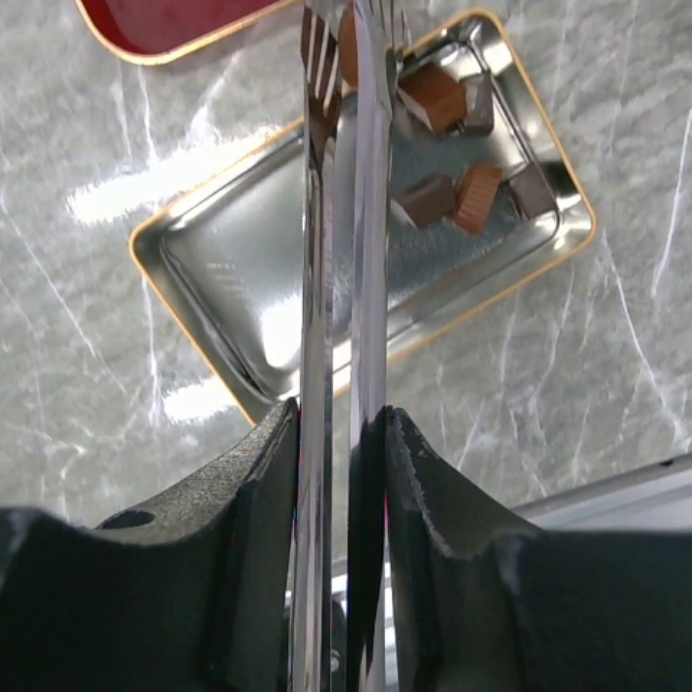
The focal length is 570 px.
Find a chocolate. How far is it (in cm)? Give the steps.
Position in the image: (428, 201)
Edge pixels: (399, 215), (453, 188)
Size in pixels = √((453 - 399)² + (215 - 188)²) = 60 px
True size ≈ 2.9 cm
Depth = focal length · true size / size in pixels = 570 · 2.9 / 60 = 27.6 cm
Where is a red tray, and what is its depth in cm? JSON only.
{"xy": [149, 32], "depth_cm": 27.2}
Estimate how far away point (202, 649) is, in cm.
6.5
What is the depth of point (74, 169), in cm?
28.8
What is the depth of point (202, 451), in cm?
33.0
